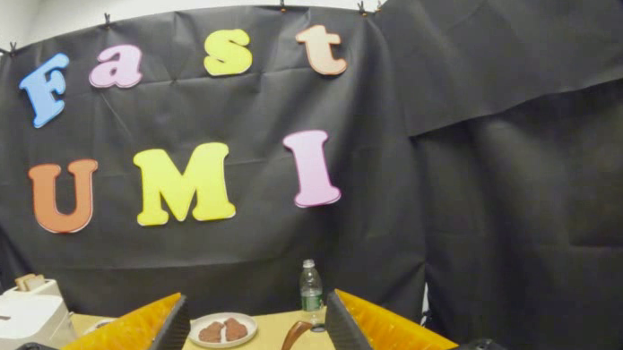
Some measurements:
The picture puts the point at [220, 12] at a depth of 101.8 centimetres.
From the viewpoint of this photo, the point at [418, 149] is 110.8 centimetres away.
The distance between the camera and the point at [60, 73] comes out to 77.0 centimetres.
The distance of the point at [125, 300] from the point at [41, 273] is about 37.1 centimetres.
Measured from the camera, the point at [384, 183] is 109.0 centimetres away.
